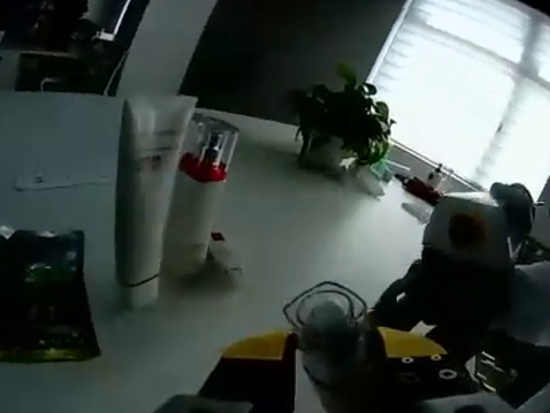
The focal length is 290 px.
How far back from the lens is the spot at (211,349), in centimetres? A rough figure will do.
23 centimetres
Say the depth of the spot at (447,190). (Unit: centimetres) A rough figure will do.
136 centimetres
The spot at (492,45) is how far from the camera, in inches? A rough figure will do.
61 inches
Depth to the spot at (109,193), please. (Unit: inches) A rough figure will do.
15 inches
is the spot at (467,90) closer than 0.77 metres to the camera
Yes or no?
No
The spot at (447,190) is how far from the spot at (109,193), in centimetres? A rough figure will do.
155 centimetres
